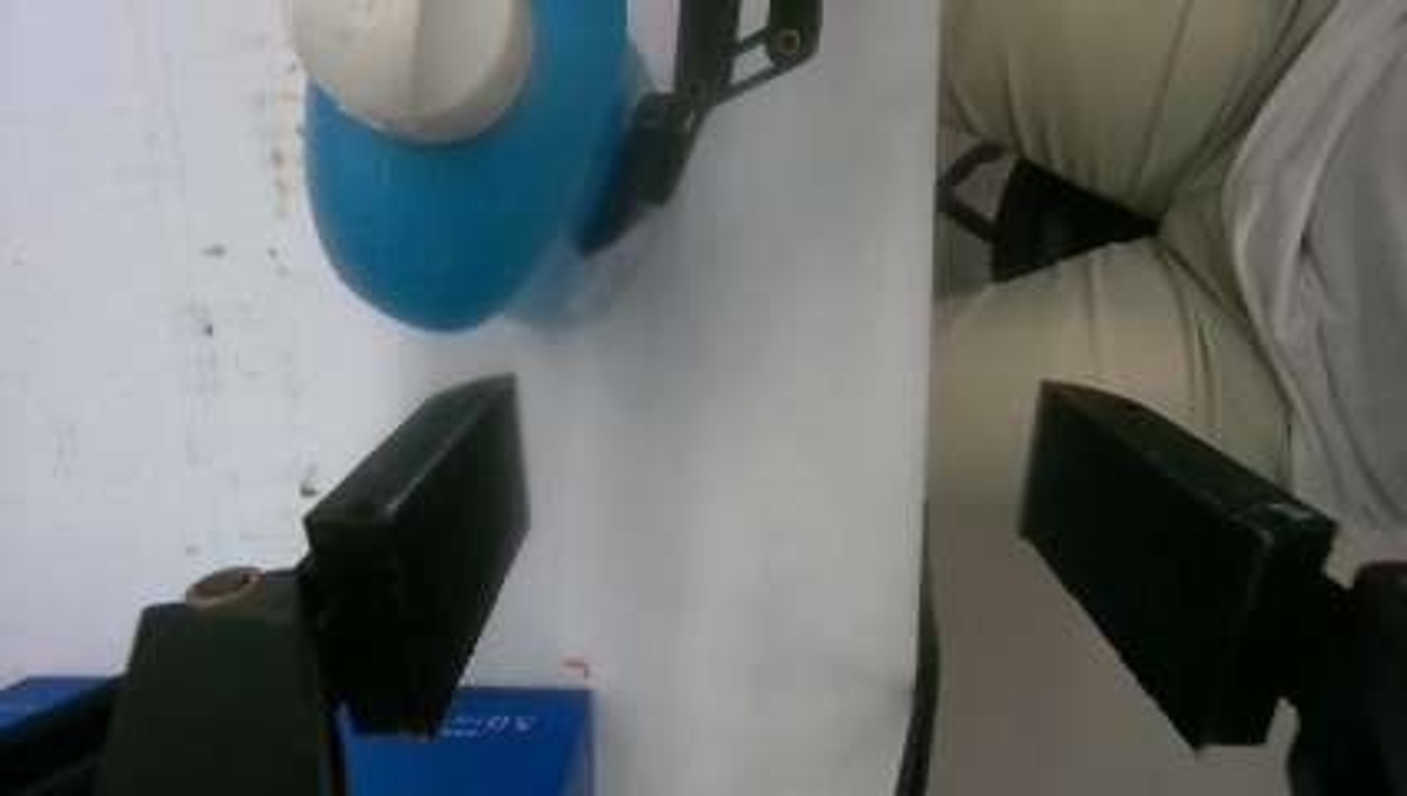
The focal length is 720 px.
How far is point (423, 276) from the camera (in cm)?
13.3
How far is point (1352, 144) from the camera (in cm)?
35.2
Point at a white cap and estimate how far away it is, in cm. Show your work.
Location: (416, 61)
Endpoints: (306, 71), (525, 71)
Size in pixels = 525 - 306 = 219 px
True size: about 3.1 cm
Distance = focal length * true size / size in pixels = 720 * 3.1 / 219 = 10.2 cm
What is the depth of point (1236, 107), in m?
0.40
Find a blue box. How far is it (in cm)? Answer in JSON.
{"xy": [509, 747], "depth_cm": 27.1}
